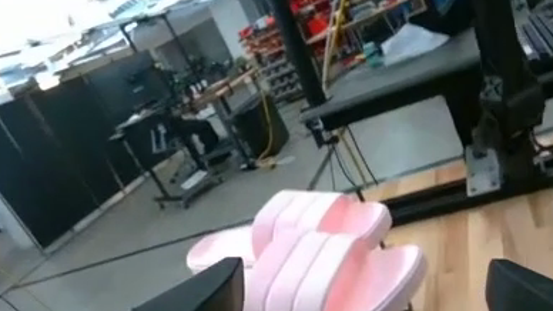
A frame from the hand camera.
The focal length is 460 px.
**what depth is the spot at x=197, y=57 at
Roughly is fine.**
About 5.3 meters

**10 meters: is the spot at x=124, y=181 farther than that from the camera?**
No

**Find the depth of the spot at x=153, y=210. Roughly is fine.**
About 5.0 meters

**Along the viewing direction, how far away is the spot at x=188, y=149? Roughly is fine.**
About 4.9 meters

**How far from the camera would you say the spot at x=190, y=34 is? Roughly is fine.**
About 5.3 meters

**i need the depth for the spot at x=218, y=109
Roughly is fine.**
About 4.8 meters

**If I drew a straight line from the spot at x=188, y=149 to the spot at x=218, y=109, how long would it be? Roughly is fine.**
About 0.5 meters

